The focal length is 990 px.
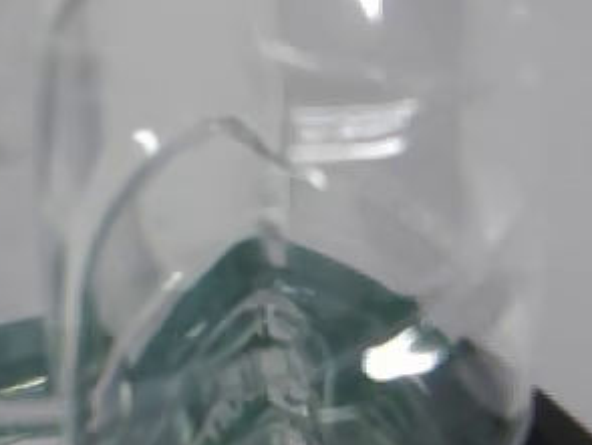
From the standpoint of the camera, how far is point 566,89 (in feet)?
1.22

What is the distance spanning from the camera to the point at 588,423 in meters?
0.34

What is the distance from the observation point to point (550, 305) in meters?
0.35

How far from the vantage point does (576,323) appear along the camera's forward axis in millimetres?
346
